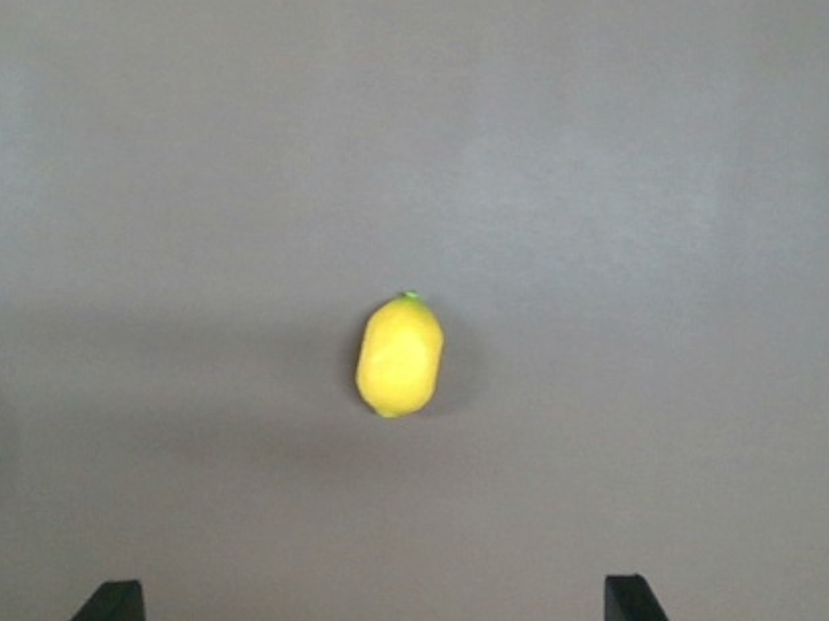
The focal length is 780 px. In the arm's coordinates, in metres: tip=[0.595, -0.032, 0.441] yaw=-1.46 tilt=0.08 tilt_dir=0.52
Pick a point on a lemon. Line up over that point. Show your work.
Lemon: pixel (398, 365)
Where the gripper would land: (425, 363)
Error right in the image ≈ -0.019 m
Error up in the image ≈ -0.002 m
Image right, in the arm's axes = (cos(yaw), sin(yaw)) = (cos(-1.46), sin(-1.46)) = (0.111, -0.994)
Image up, in the arm's axes = (-sin(yaw), cos(yaw)) = (0.994, 0.111)
Move = error right * image right + error up * image up = -0.019 * (0.111, -0.994) + (-0.002) * (0.994, 0.111) = (-0.004, 0.019) m
Goal = tip + move = (0.595, -0.032) + (-0.004, 0.019) = (0.591, -0.013) m
Distance to move = sqrt((-0.004)^2 + 0.019^2) = 0.019 m
Lined up before moving (within 0.02 m)? 0.019 < 0.02, so yes
